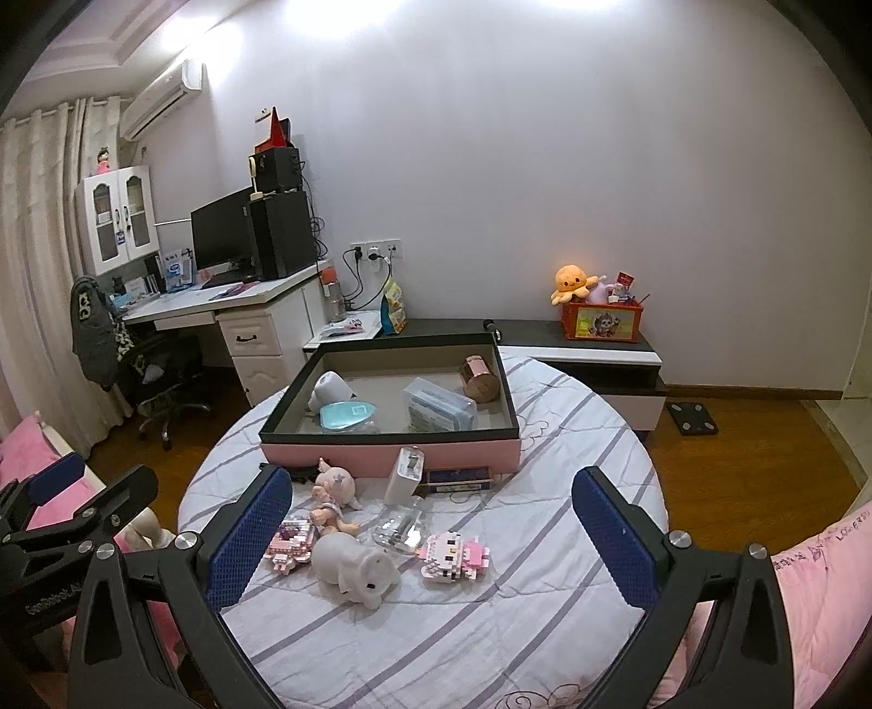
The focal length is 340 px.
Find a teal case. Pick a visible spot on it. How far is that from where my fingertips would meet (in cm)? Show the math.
Where the fingertips would meet: pixel (432, 466), depth: about 12.9 cm
Teal case: pixel (345, 416), depth: about 38.2 cm
Ahead = object depth - fingertip depth = 38.2 - 12.9 = 25.3 cm
Right of the fingertips: about -9.9 cm
Down from the fingertips: about 1.3 cm
Straight-line distance = sqrt(ahead^2 + right^2 + down^2) = sqrt(25.3^2 + (-9.9)^2 + 1.3^2) = 27.2 cm
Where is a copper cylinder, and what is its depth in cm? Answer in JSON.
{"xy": [480, 379], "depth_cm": 42.8}
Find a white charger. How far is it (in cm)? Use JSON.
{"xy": [405, 473], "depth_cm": 29.4}
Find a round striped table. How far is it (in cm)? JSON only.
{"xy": [437, 626], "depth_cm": 19.8}
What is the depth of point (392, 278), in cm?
154.1
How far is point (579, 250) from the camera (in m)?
1.293
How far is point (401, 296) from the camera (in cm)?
158.1
